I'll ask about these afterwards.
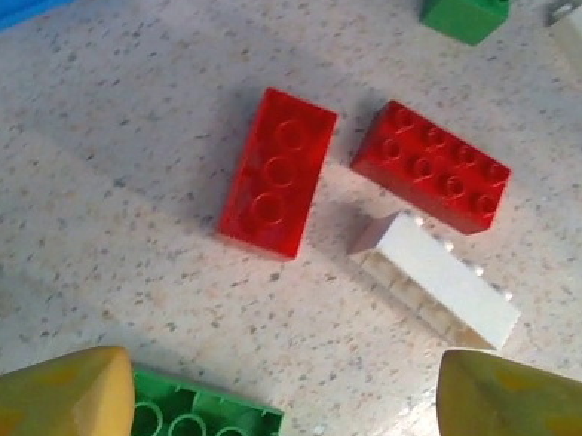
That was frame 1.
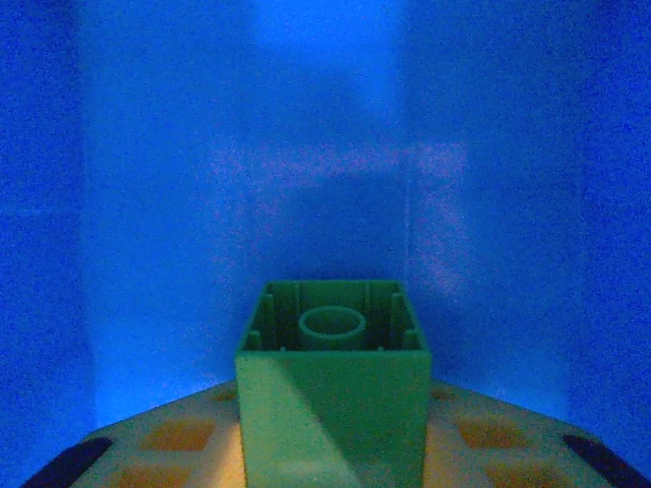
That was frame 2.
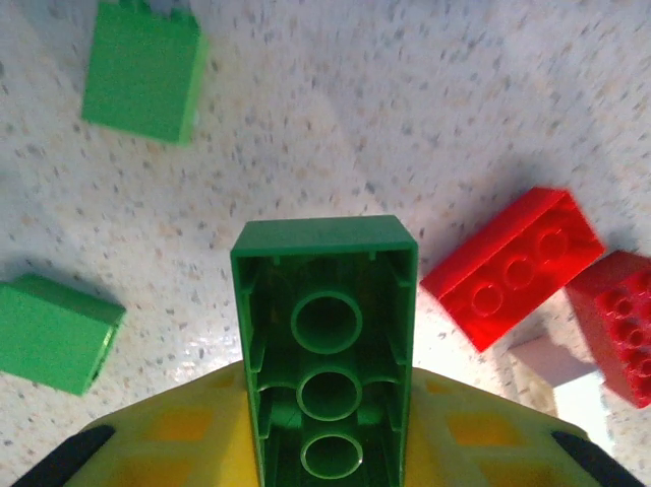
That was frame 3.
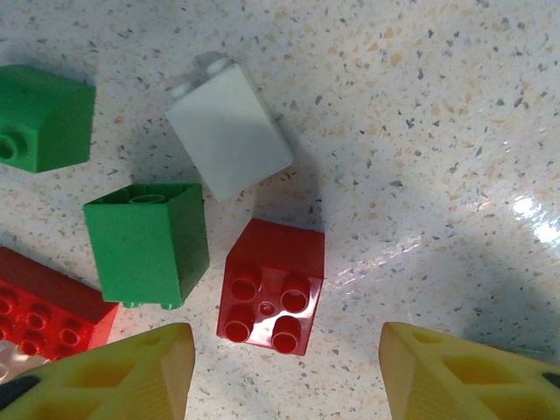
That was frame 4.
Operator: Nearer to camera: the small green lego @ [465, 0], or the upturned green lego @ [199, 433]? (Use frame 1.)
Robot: the upturned green lego
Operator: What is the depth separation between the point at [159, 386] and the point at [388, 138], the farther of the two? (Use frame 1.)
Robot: roughly 0.034 m
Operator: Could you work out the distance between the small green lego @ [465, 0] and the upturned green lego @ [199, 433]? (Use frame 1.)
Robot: roughly 0.214 m
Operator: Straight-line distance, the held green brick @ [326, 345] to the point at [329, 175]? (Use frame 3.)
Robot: roughly 0.092 m
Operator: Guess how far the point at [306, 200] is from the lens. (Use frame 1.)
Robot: roughly 0.229 m
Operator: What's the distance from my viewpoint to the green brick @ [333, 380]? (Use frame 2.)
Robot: roughly 0.061 m
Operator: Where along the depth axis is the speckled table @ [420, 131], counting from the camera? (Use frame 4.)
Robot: roughly 0.126 m
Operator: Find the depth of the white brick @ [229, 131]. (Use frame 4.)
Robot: roughly 0.119 m
